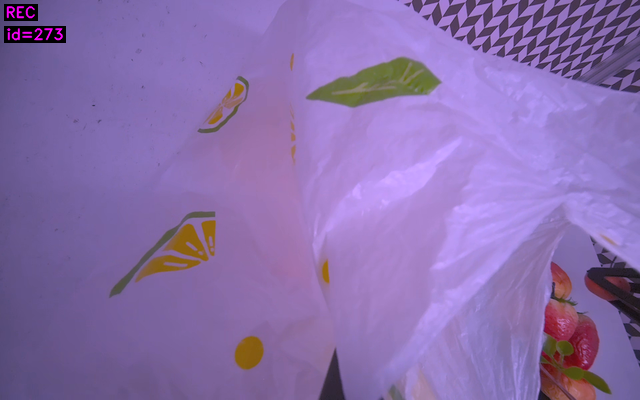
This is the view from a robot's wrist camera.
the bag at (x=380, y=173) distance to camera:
6.7 cm
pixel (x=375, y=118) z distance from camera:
7.7 cm
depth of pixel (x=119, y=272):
17.8 cm
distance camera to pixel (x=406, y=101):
8.2 cm
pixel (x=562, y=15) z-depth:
47.0 cm
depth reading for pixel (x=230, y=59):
29.0 cm
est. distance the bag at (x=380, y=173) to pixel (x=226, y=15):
38.1 cm
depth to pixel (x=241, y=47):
30.5 cm
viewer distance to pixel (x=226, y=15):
31.4 cm
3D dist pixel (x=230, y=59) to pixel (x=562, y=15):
67.2 cm
